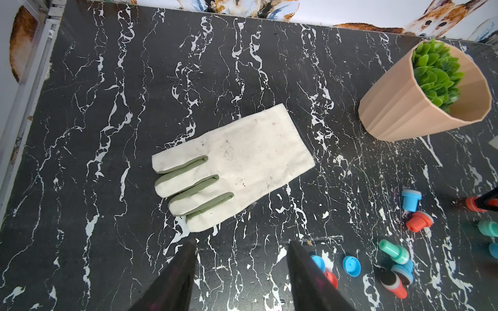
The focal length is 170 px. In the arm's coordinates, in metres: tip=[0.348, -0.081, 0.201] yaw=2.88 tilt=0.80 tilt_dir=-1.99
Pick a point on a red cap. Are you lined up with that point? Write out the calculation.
Red cap: at (421, 220)
Going straight down, the gripper lands at: (224, 226)
Gap right in the image ≈ 0.340 m
Gap up in the image ≈ 0.006 m
Image right, in the arm's axes = (cos(yaw), sin(yaw)) = (cos(2.88), sin(2.88)) = (-0.966, 0.259)
Image up, in the arm's axes = (-sin(yaw), cos(yaw)) = (-0.259, -0.966)
Move = gap right × image right + gap up × image up = 0.340 × (-0.966, 0.259) + 0.006 × (-0.259, -0.966) = (-0.330, 0.082) m
Goal = tip + move = (0.348, -0.081) + (-0.330, 0.082) = (0.018, 0.001) m
Length of the move = √((-0.330)² + 0.082²) = 0.340 m
Lined up (within 0.02 m)? 0.340 ≥ 0.02, so no
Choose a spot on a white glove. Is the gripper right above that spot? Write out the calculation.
White glove: at (229, 166)
Going straight down, the gripper lands at: (224, 226)
Gap right in the image ≈ 0.005 m
Gap up in the image ≈ 0.087 m
Image right, in the arm's axes = (cos(yaw), sin(yaw)) = (cos(2.88), sin(2.88)) = (-0.966, 0.259)
Image up, in the arm's axes = (-sin(yaw), cos(yaw)) = (-0.259, -0.966)
Move = gap right × image right + gap up × image up = 0.005 × (-0.966, 0.259) + 0.087 × (-0.259, -0.966) = (-0.027, -0.083) m
Goal = tip + move = (0.348, -0.081) + (-0.027, -0.083) = (0.321, -0.164) m
Length of the move = √((-0.027)² + (-0.083)²) = 0.087 m
Lined up (within 0.02 m)? 0.087 ≥ 0.02, so no
